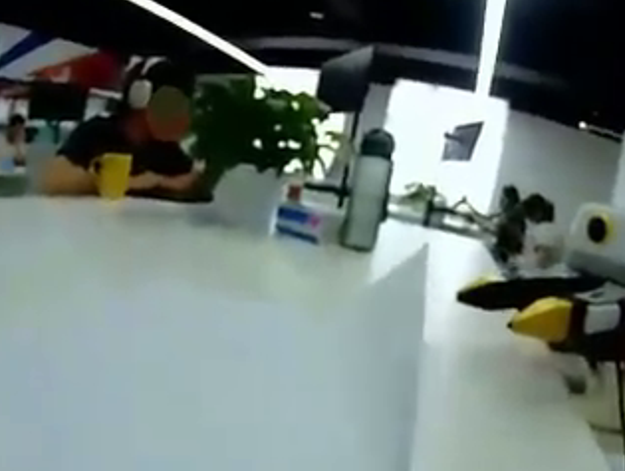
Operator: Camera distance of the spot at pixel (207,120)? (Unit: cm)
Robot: About 78.8 cm
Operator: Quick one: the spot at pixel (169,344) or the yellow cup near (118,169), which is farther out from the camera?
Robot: The yellow cup near (118,169)
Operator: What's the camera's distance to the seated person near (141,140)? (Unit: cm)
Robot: About 120.5 cm
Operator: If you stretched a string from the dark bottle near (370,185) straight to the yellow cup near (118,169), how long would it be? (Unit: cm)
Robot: About 70.7 cm
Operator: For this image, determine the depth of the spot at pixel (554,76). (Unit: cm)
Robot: About 406.3 cm
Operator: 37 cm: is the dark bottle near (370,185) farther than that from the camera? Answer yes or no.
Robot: Yes
